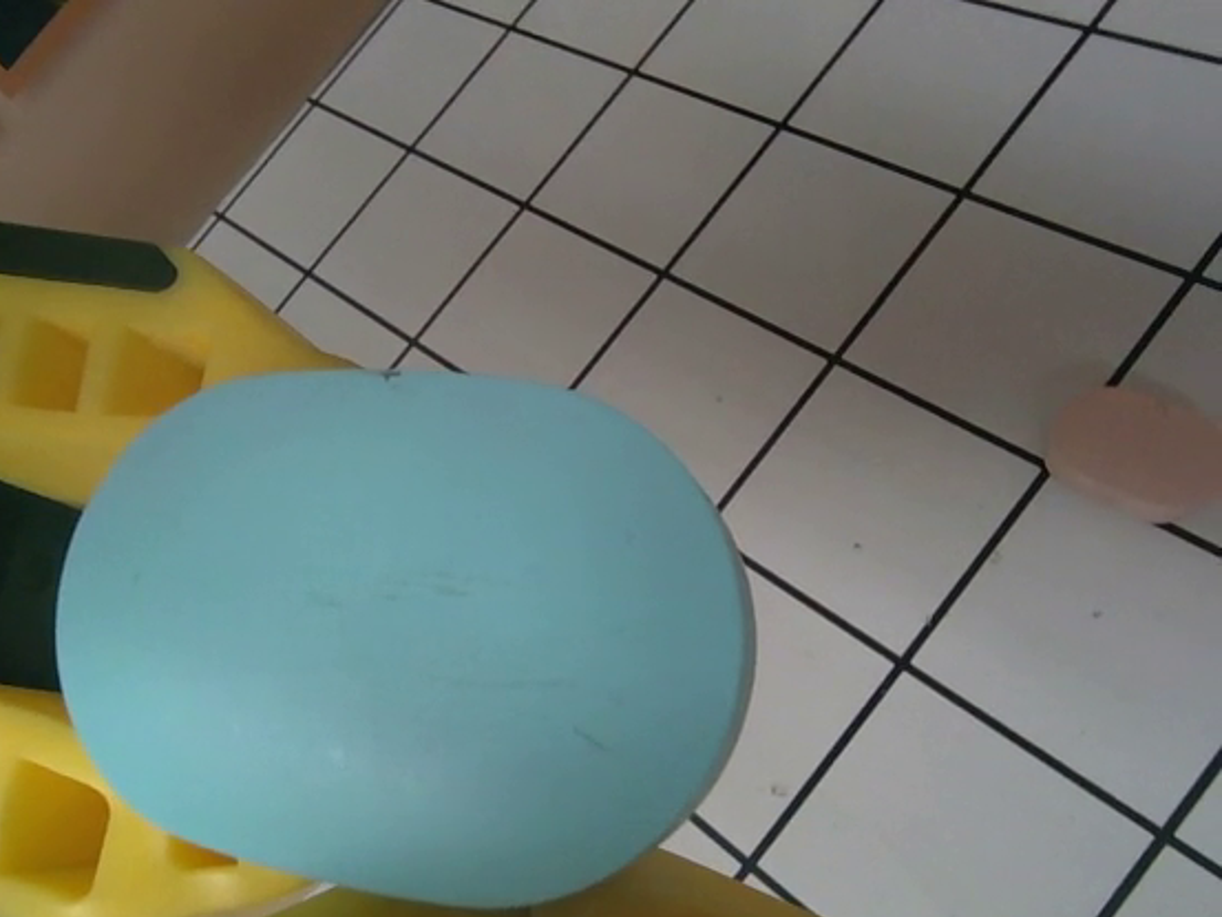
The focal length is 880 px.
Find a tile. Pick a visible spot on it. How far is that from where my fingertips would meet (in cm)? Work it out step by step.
Where the fingertips would meet: pixel (533, 861), depth ≈ 9.3 cm
Tile: pixel (816, 230), depth ≈ 42.2 cm
Forward = object depth − fingertip depth = 42.2 − 9.3 = 32.9 cm
Right of the fingertips ≈ 14.5 cm
Down from the fingertips ≈ -18.4 cm
Straight-line distance = √(forward² + right² + down²) = √(32.9² + 14.5² + (-18.4)²) = 40.4 cm
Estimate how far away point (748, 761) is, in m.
0.354
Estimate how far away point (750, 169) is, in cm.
44.9
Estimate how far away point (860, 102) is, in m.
0.436
